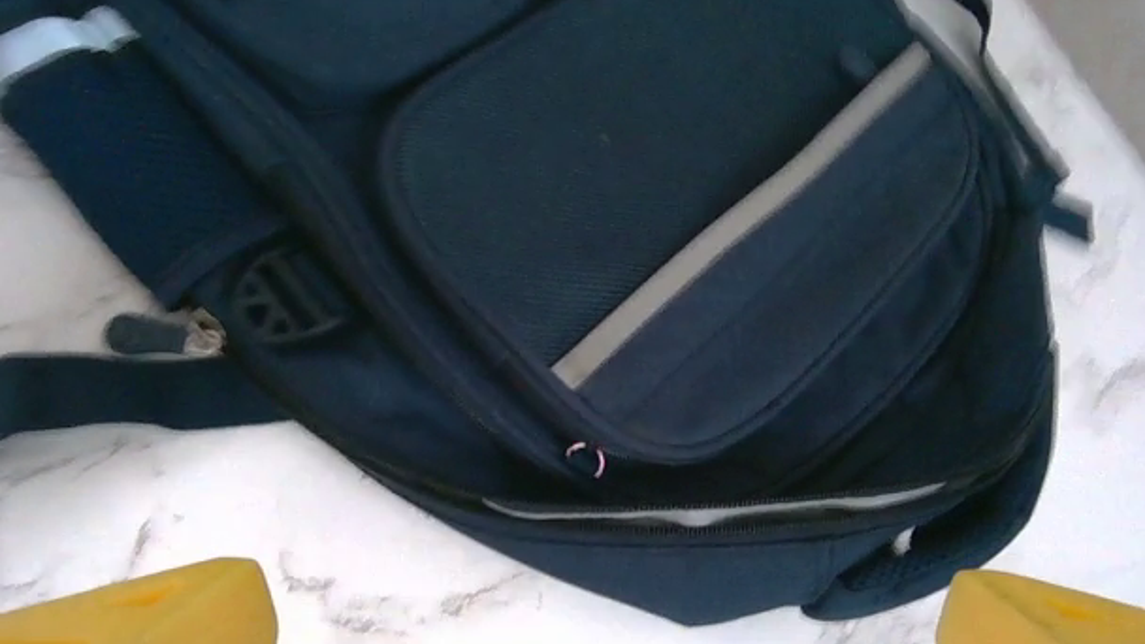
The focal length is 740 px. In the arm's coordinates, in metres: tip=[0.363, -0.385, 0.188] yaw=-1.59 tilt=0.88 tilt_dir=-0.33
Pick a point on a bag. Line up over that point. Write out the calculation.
Bag: pixel (697, 249)
Where the gripper would land: (433, 608)
Offset right in the picture ≈ 0.071 m
Offset up in the picture ≈ 0.117 m
Picture right, in the arm's axes = (cos(yaw), sin(yaw)) = (cos(-1.59), sin(-1.59)) = (-0.019, -1.000)
Picture up, in the arm's axes = (-sin(yaw), cos(yaw)) = (1.000, -0.019)
Move = offset right × picture right + offset up × picture up = 0.071 × (-0.019, -1.000) + 0.117 × (1.000, -0.019) = (0.116, -0.073) m
Target = tip + move = (0.363, -0.385) + (0.116, -0.073) = (0.479, -0.458) m
Length of the move = √(0.116² + (-0.073)²) = 0.137 m
Lined up to begin with (within 0.02 m)? 0.137 ≥ 0.02, so no
